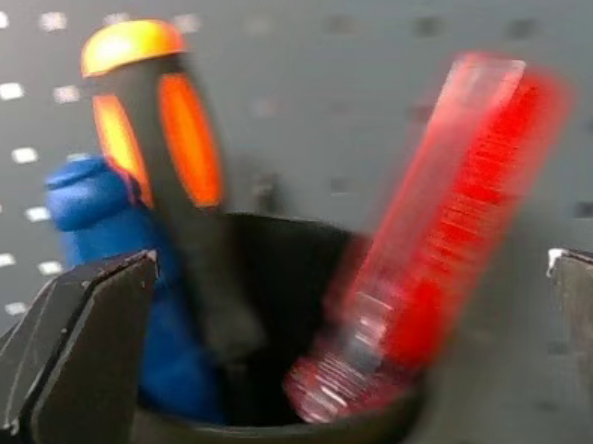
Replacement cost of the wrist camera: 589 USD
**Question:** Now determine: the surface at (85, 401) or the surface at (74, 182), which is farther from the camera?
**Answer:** The surface at (74, 182)

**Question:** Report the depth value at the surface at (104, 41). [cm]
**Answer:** 13.8 cm

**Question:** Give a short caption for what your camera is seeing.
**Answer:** Colourful tool handles in a black holder

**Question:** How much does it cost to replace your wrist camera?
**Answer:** 589 USD

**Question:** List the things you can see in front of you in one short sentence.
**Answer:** I can see an orange-and-black handle, a blue handle and a red translucent object in a black container, with a grey surface with rows of holes behind and gripper fingers at the edges.

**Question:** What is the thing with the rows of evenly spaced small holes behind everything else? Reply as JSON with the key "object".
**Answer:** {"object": "grey perforated panel"}

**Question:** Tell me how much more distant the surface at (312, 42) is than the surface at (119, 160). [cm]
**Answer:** 4.6 cm

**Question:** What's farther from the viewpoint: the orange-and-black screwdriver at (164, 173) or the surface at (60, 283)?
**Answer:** The orange-and-black screwdriver at (164, 173)

